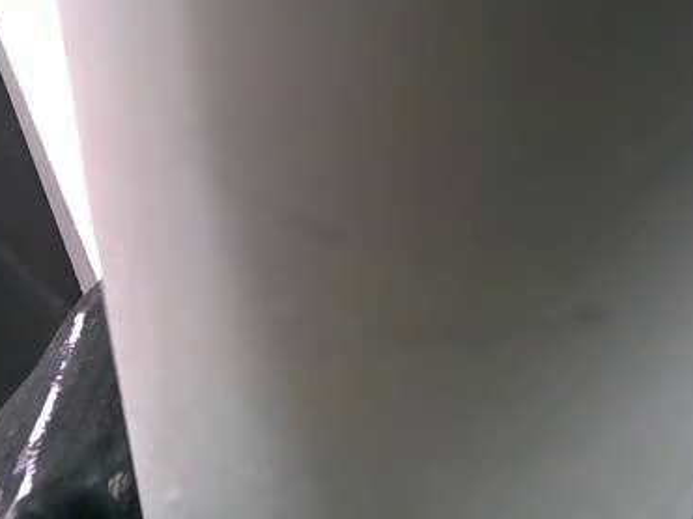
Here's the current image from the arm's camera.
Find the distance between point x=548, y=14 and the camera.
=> approx. 4.2 centimetres
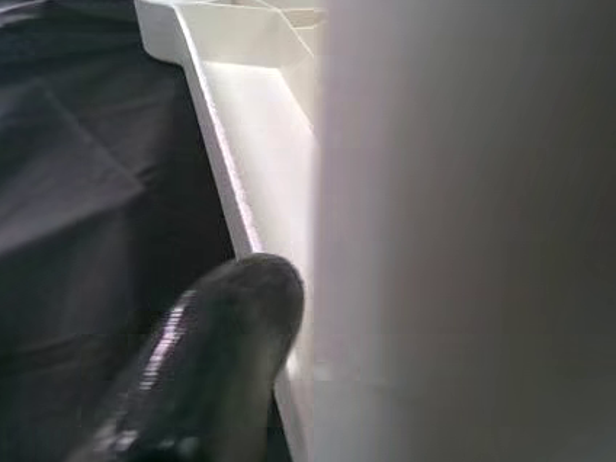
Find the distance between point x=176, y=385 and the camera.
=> approx. 6.6 centimetres
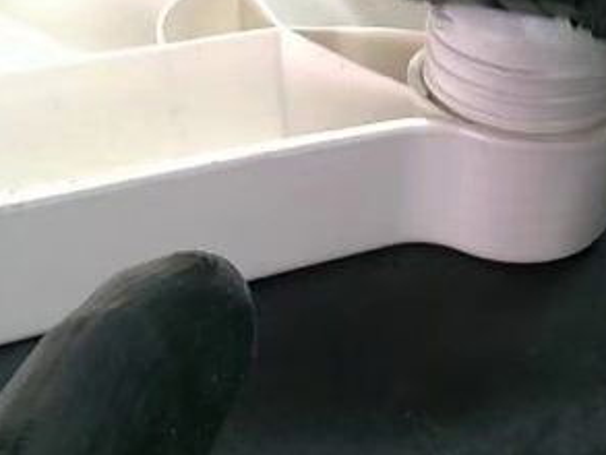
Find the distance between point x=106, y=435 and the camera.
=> approx. 6.6 centimetres
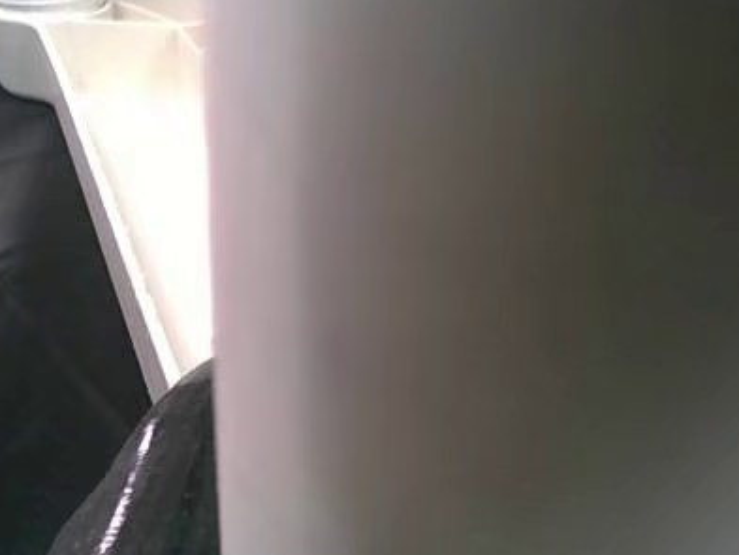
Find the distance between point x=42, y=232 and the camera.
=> approx. 26.0 centimetres
